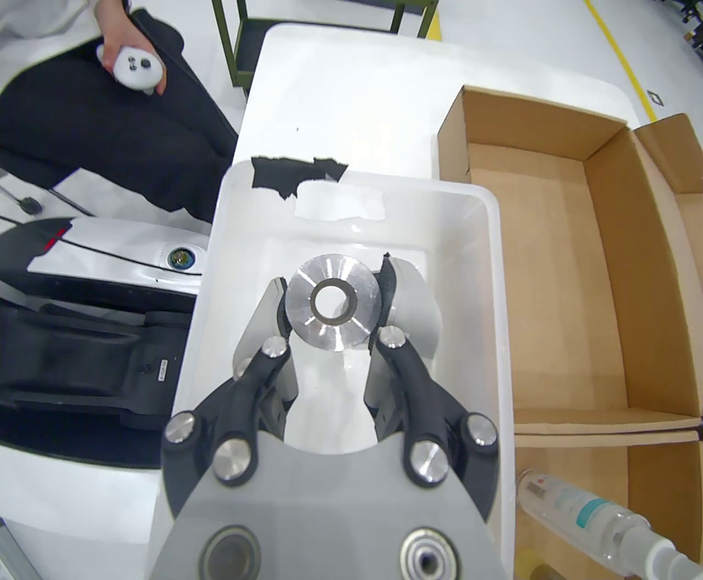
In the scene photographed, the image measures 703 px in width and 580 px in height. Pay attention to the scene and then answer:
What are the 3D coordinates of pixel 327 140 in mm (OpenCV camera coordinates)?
(-22, -163, 311)

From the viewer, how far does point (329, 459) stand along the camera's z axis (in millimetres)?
57

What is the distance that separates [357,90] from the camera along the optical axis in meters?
0.337

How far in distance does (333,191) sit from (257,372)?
0.152 meters

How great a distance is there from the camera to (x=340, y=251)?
0.269 metres

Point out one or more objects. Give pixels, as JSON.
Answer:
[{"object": "metal ring", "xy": [352, 330]}]

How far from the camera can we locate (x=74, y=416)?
0.493 m

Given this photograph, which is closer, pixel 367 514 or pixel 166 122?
pixel 367 514

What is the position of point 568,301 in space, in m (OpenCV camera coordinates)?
(0.241, 0.026, 0.270)

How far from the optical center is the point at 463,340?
0.651 feet

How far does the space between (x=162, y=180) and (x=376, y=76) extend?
1.268ft

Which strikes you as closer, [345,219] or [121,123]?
[345,219]

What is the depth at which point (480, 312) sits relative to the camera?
18.1cm

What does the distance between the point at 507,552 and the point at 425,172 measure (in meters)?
0.328

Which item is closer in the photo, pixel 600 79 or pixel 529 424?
pixel 529 424

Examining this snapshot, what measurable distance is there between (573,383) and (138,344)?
0.708 m

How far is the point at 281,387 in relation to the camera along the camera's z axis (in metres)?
0.084

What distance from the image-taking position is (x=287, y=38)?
1.174 ft
